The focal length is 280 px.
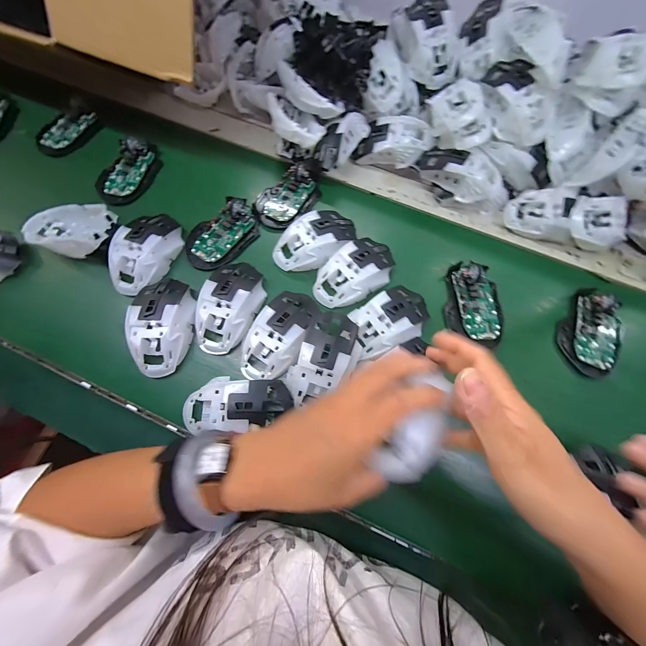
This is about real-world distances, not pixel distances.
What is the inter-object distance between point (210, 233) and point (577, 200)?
480 millimetres

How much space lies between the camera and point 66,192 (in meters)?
0.436

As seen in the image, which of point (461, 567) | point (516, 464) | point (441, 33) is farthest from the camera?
point (441, 33)

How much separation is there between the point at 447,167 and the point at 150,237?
390 millimetres

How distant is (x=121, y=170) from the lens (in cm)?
40.5

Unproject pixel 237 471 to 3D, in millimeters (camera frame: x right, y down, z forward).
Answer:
(-57, 99, 186)

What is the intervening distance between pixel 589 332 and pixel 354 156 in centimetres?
39.3

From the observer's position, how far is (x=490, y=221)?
0.406m

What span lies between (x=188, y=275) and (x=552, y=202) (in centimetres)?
48.5

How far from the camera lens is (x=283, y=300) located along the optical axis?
0.337m

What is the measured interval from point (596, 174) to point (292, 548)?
1.685ft

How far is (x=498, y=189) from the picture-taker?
380 mm

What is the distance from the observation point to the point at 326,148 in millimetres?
390

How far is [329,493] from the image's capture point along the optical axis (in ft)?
0.605

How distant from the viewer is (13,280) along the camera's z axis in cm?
35.7

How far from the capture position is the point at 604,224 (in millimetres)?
352

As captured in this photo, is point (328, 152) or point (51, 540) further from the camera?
point (328, 152)

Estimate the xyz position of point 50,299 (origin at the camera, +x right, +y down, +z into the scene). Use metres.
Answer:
(-0.385, -0.033, 0.394)

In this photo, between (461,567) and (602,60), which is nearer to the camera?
(461,567)

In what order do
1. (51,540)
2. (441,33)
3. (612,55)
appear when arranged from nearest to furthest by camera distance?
(51,540) < (612,55) < (441,33)

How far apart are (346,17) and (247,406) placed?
0.586 metres

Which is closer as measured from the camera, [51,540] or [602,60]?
[51,540]

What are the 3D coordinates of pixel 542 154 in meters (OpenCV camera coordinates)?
(0.279, -0.214, 0.355)
